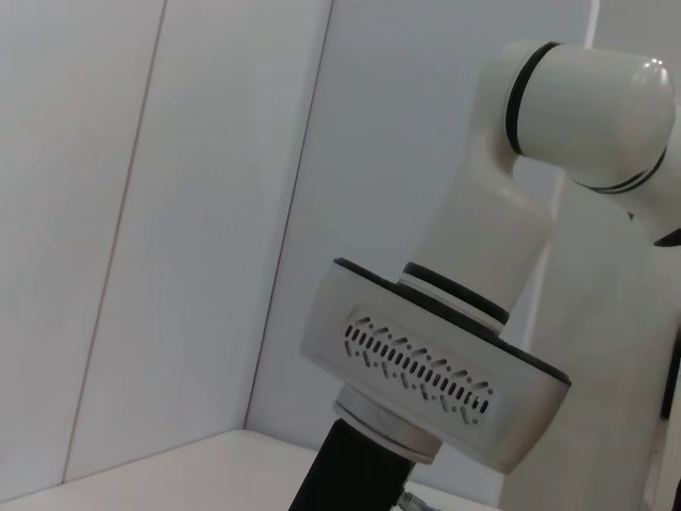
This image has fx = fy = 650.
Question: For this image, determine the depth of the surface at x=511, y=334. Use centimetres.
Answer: roughly 91.4 cm

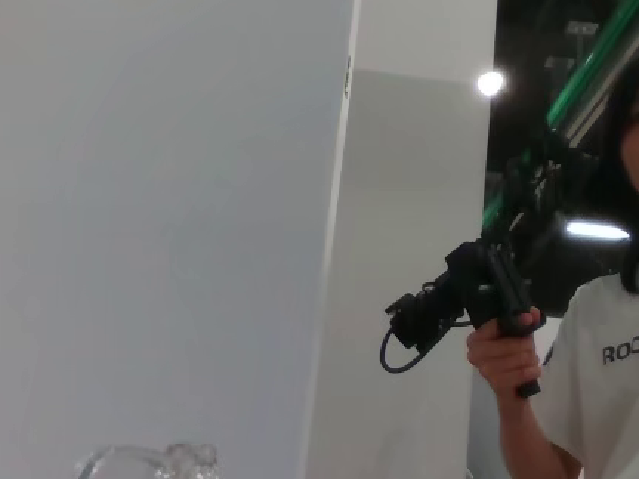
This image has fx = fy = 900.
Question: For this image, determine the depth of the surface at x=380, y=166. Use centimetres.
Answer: roughly 198.8 cm

